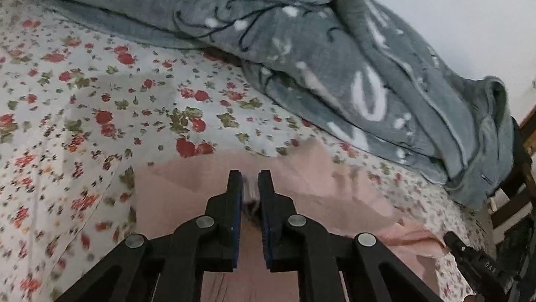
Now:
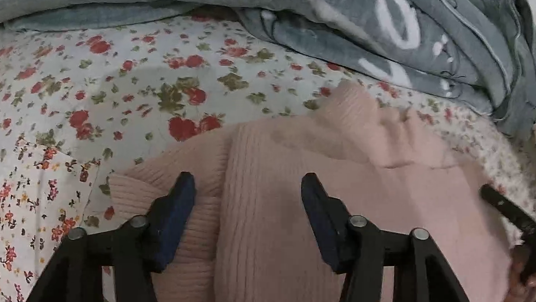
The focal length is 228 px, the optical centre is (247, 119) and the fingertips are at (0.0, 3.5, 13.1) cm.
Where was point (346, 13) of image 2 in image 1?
[327, 86]
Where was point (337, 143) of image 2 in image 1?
[296, 183]
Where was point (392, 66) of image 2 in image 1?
[355, 131]
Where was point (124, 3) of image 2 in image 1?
[154, 26]
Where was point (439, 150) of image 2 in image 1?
[381, 205]
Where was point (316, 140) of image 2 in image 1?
[281, 178]
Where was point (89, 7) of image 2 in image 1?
[123, 18]
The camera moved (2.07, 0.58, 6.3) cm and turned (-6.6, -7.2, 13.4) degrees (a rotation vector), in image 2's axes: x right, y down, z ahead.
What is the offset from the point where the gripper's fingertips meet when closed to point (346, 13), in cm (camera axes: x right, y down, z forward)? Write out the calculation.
Match in image 1: (327, 86)
Lens distortion: too large to triangulate
Estimated depth ≈ 20.2 cm
Right of the camera ≈ 10.3 cm
Down from the camera ≈ -11.0 cm
From the fingertips = (right, down, depth) - fingertips = (10.3, -11.0, 20.2) - (0.0, 3.5, 13.1) = (10.3, -14.5, 7.1) cm
Between the fingers? no
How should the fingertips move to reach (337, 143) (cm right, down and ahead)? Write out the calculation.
Match in image 1: (296, 183)
Lens distortion: small
Without the rotation = (296, 183) rotated by (6.6, 7.2, -13.4) degrees = (336, 141)
Shift in y = 141 - 143 = -2 px, too small to triangulate
Estimated depth ≈ 16.8 cm
Right of the camera ≈ 7.0 cm
Down from the camera ≈ 1.8 cm
From the fingertips = (right, down, depth) - fingertips = (7.0, 1.8, 16.8) - (0.0, 3.5, 13.1) = (7.0, -1.7, 3.7) cm
Between the fingers? no
